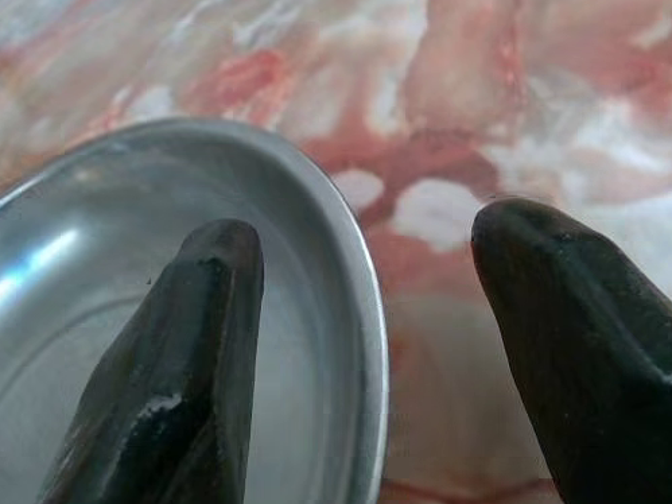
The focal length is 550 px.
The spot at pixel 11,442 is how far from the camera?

15.7 cm from the camera.

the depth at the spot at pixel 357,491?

I'd say 9.4 cm.

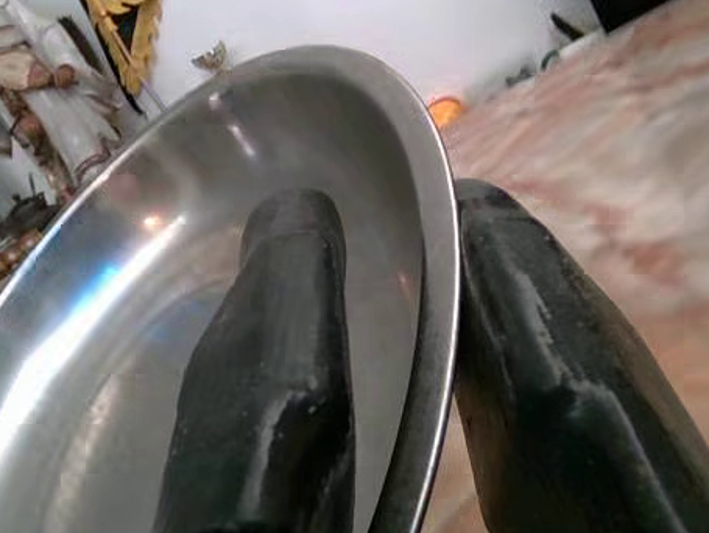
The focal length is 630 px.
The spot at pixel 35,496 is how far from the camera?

18.7 cm from the camera.

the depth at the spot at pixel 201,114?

I'd say 17.7 cm.

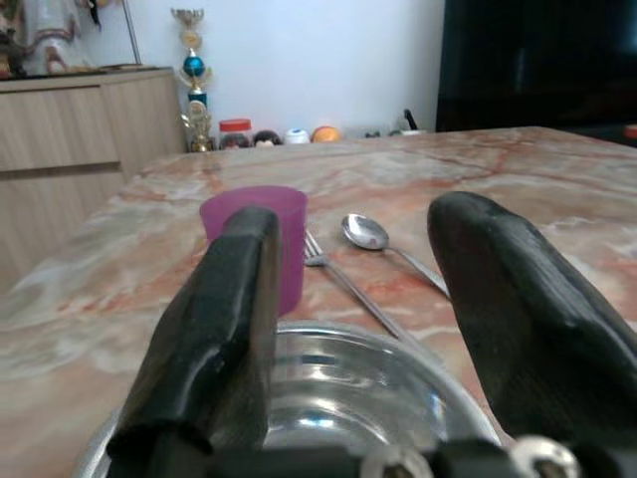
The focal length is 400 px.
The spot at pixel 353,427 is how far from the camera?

17.9 cm from the camera.

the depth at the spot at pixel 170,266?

I'd say 37.4 cm.

